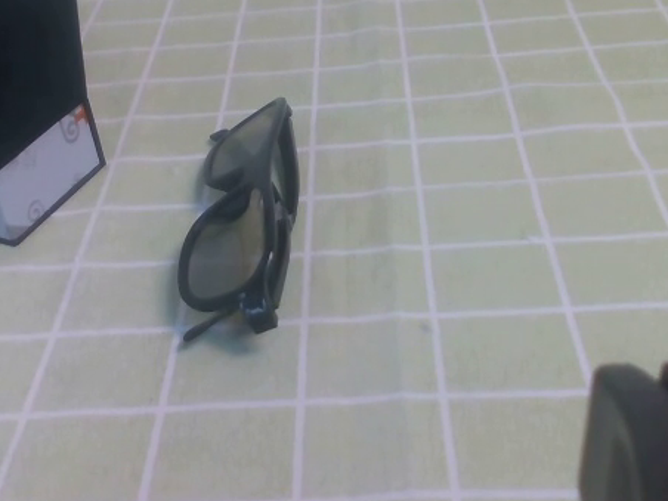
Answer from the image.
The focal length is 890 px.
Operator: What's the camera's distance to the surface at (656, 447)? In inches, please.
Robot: Roughly 3.6 in
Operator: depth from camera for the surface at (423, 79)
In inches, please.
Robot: Roughly 18.3 in
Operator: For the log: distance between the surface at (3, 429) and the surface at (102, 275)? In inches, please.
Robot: Roughly 3.2 in
